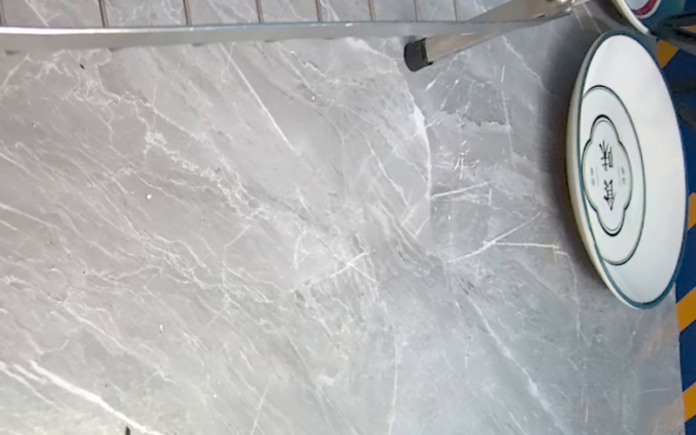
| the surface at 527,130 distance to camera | 48.8 cm |
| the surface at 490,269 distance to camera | 43.6 cm |
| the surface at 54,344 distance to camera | 19.7 cm |
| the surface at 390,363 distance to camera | 35.1 cm |
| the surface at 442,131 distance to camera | 40.8 cm |
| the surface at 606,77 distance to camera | 57.5 cm |
